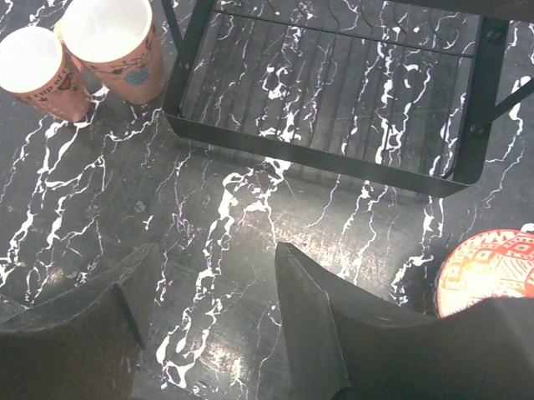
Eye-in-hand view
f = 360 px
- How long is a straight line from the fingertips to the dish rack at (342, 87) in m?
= 0.314
